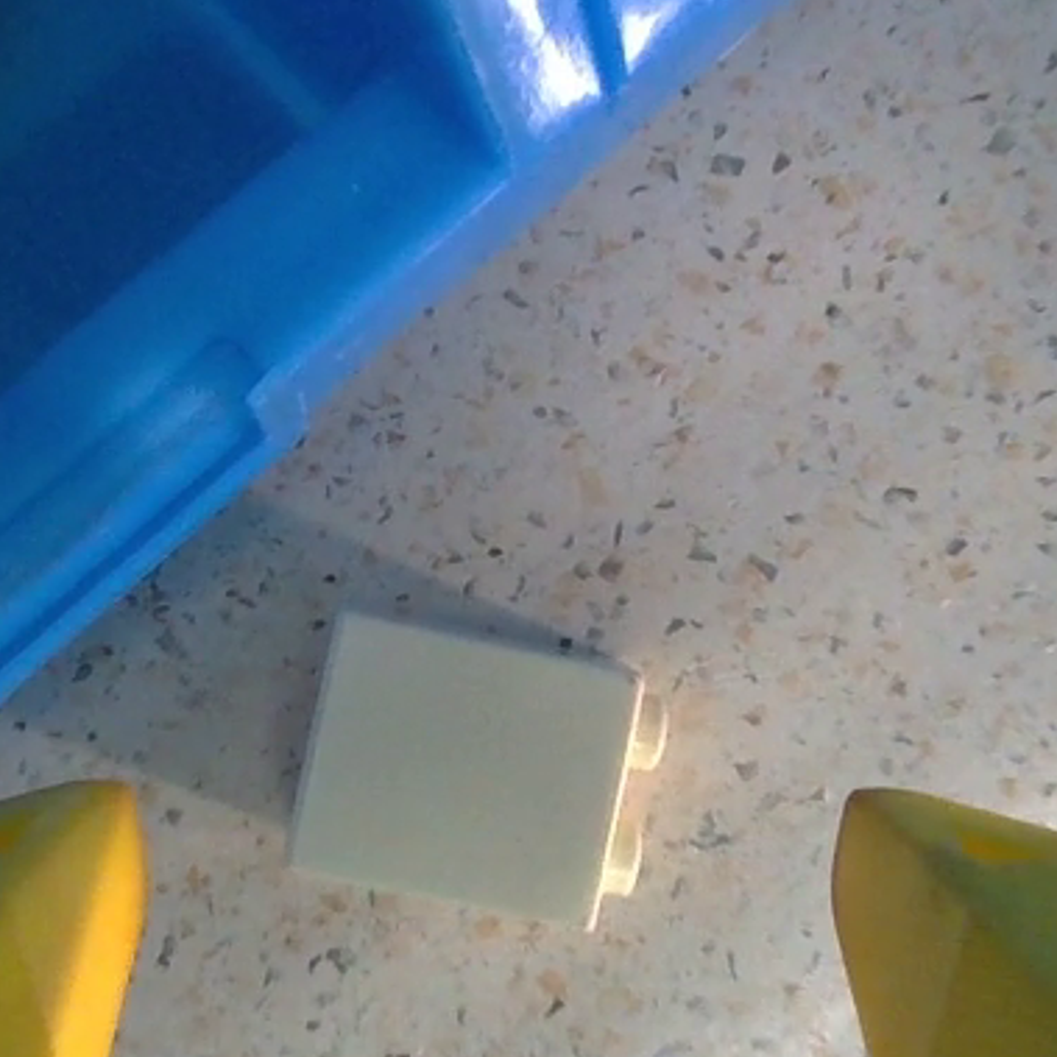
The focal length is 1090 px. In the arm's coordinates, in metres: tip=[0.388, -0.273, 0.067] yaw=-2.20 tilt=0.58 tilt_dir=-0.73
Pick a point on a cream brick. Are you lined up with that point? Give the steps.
Cream brick: at (467, 768)
Spot straight below the gripper: (466, 769)
Gap right in the image: about 0.000 m
Gap up in the image: about 0.000 m
Image right, in the arm's axes = (cos(yaw), sin(yaw)) = (cos(-2.20), sin(-2.20)) = (-0.589, -0.808)
Image up, in the arm's axes = (-sin(yaw), cos(yaw)) = (0.808, -0.589)
Move = gap right * image right + gap up * image up = 0.000 * (-0.589, -0.808) + 0.000 * (0.808, -0.589) = (0.000, 0.000) m
Target = tip + move = (0.388, -0.273) + (0.000, 0.000) = (0.388, -0.273) m
Distance to move = sqrt(0.000^2 + 0.000^2) = 0.000 m
Lined up (within 0.02 m)? 0.000 < 0.02, so yes
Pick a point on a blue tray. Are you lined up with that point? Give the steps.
Blue tray: at (416, 118)
Spot straight below the gripper: (466, 769)
Gap right in the image: about -0.007 m
Gap up in the image: about 0.062 m
Image right, in the arm's axes = (cos(yaw), sin(yaw)) = (cos(-2.20), sin(-2.20)) = (-0.589, -0.808)
Image up, in the arm's axes = (-sin(yaw), cos(yaw)) = (0.808, -0.589)
Move = gap right * image right + gap up * image up = -0.007 * (-0.589, -0.808) + 0.062 * (0.808, -0.589) = (0.054, -0.031) m
Target = tip + move = (0.388, -0.273) + (0.054, -0.031) = (0.442, -0.304) m
Distance to move = sqrt(0.054^2 + (-0.031)^2) = 0.062 m
Lined up (within 0.02 m)? 0.062 >= 0.02, so no
